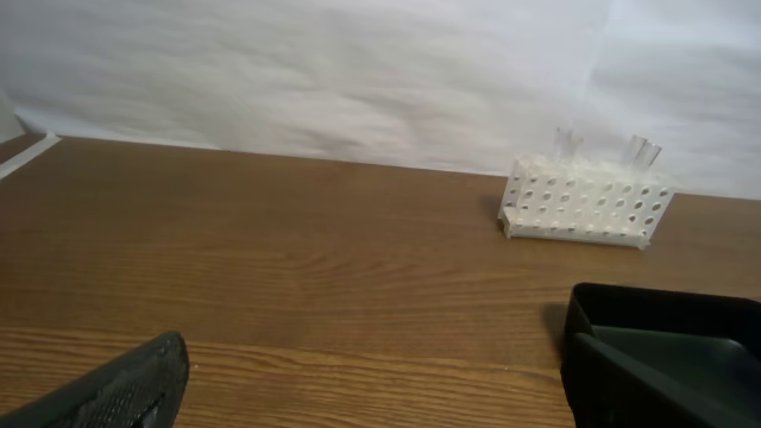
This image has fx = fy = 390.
Question: To move the tray at [666, 304] toward the middle of the image, do I slide it left or right?
Answer: left

Question: Pulling the rack at [585, 202] toward the side edge of the photo it's farthest from: left or right?
Answer: left

